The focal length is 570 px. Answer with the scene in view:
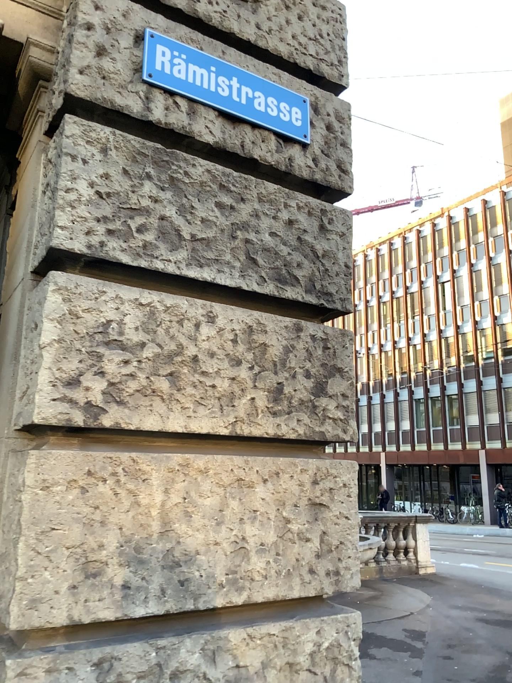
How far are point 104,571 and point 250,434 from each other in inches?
24.0

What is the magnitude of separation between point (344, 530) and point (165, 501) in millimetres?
684

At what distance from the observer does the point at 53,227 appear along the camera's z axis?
1649 mm

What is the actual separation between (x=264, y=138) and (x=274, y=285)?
1.88ft

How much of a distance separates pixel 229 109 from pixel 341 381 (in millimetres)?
1081

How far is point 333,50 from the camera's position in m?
2.42

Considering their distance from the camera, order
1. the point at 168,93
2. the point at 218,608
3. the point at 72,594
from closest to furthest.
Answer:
1. the point at 72,594
2. the point at 218,608
3. the point at 168,93

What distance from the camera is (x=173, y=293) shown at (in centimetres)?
186

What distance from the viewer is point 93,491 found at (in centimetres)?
157

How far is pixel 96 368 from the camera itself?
64.3 inches

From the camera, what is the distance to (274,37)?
2281 mm

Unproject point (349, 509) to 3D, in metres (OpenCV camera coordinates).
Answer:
(0.34, 0.62, 2.01)

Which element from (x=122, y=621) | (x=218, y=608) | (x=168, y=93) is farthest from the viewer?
(x=168, y=93)

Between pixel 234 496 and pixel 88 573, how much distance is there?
1.62 ft

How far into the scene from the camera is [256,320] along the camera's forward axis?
77.9 inches

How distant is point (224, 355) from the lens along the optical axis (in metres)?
1.88

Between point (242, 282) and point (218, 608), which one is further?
point (242, 282)

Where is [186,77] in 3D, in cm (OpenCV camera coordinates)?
(-24, -90, 199)

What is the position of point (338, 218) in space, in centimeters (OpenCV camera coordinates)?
(34, -47, 228)

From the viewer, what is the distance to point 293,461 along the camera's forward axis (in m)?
1.94

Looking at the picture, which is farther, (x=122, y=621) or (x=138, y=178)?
(x=138, y=178)

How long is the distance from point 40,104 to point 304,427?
1.52 metres

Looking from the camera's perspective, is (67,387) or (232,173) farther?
(232,173)
